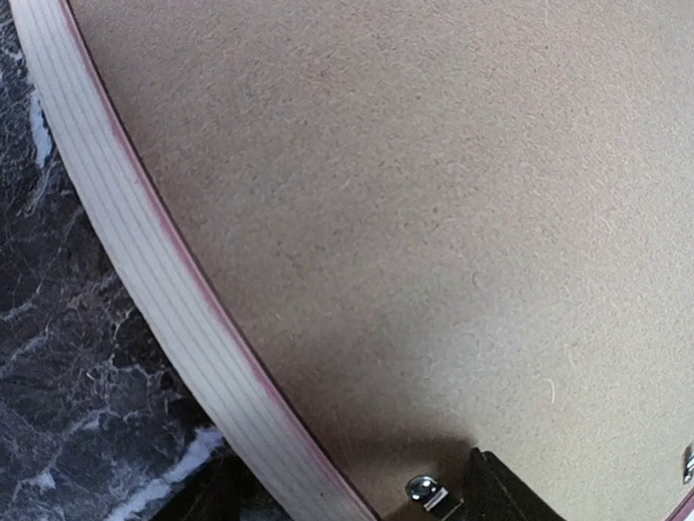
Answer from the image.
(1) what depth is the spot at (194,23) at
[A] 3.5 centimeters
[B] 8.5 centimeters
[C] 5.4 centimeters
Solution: [B]
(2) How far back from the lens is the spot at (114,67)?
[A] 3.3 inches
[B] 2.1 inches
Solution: [A]
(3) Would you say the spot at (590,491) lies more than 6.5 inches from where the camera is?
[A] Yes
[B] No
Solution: [B]
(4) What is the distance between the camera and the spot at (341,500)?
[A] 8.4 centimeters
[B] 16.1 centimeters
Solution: [A]
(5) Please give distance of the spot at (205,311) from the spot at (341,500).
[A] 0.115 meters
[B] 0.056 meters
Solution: [B]
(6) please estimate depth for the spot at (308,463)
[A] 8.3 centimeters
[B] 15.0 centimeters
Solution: [A]
